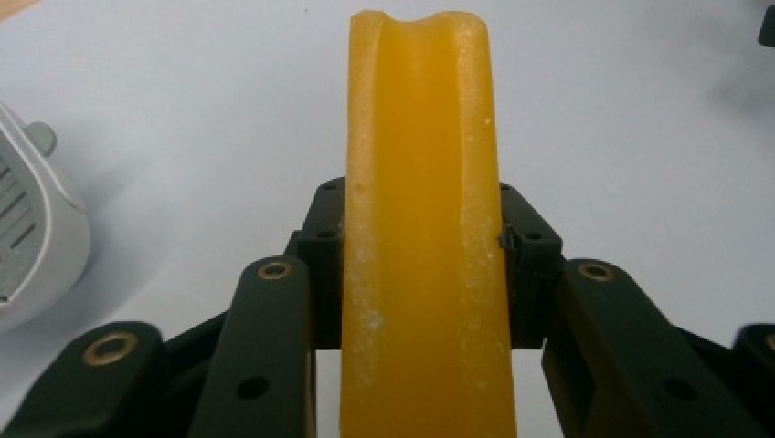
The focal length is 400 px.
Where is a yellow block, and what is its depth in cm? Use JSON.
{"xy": [426, 351], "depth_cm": 7.3}
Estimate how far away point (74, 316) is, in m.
0.203
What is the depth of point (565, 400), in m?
0.072
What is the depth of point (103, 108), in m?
0.243
